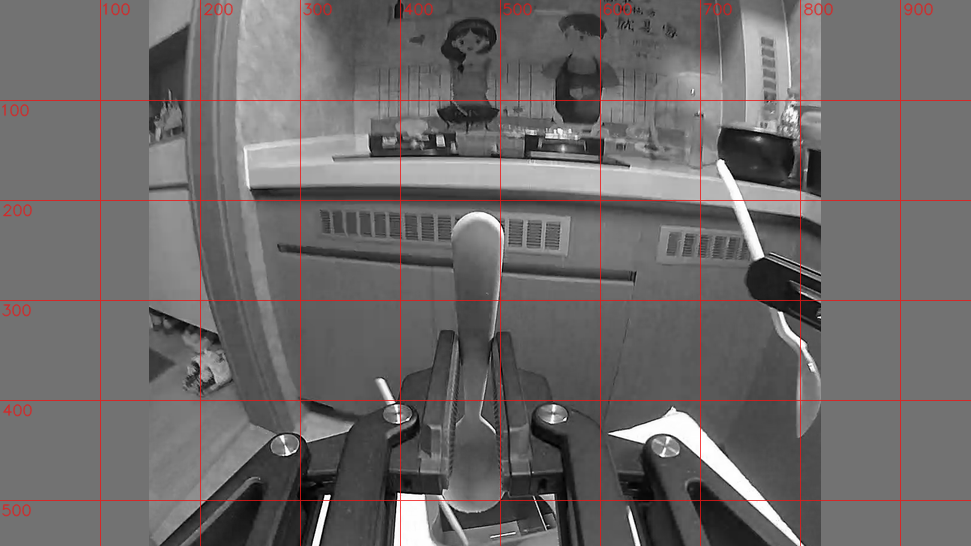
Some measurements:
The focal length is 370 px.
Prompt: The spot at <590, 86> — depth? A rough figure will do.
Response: Approximately 1.12 meters.

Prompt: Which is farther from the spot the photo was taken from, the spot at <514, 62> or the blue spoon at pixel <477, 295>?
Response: That would be the spot at <514, 62>.

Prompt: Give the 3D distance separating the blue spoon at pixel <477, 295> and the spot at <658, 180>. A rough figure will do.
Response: My estimate is 0.66 meters.

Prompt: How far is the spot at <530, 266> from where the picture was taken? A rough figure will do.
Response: Estimated at 0.78 meters.

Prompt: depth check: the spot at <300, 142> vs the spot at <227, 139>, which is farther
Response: The more distant is the spot at <300, 142>.

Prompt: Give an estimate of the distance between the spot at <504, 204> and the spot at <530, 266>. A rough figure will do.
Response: ~0.14 meters

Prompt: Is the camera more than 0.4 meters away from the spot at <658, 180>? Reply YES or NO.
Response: YES

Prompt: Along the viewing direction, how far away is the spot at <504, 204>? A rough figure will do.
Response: Estimated at 0.74 meters.

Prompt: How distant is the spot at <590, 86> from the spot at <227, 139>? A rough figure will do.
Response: 1.13 meters or so.

